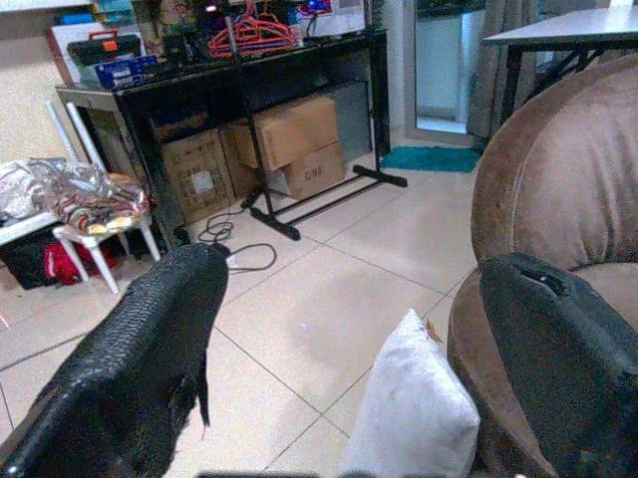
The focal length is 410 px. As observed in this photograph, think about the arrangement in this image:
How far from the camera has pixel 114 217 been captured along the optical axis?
1393 millimetres

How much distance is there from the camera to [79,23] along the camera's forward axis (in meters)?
1.599

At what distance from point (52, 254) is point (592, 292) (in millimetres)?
1830

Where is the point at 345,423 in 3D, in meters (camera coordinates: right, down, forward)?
(0.043, 0.427, 0.935)

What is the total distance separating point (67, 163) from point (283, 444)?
4.216 feet

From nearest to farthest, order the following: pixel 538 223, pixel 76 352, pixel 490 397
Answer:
pixel 76 352 → pixel 490 397 → pixel 538 223

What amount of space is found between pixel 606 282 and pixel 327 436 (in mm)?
642

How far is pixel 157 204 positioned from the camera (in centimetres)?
147.9

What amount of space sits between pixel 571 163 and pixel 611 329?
27.79 inches

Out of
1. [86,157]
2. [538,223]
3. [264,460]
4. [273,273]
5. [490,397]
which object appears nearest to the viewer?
[490,397]

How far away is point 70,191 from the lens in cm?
134.7

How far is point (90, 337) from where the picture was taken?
2.47 inches

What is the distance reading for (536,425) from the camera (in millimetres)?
81

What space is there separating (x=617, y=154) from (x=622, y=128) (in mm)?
43

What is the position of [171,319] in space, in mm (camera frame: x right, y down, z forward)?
(-26, 14, 69)

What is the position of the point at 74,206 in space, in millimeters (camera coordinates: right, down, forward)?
(-849, -110, 1346)

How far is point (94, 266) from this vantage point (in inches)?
63.01

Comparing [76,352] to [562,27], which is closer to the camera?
[76,352]

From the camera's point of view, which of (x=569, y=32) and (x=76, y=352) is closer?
(x=76, y=352)

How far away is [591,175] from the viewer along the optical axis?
0.671 meters

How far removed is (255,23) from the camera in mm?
1405
